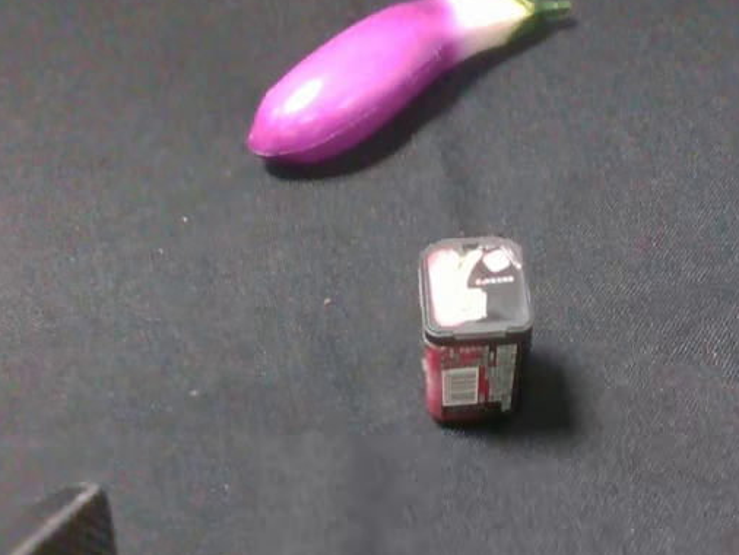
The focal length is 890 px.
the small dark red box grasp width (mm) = 42
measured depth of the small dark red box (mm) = 335
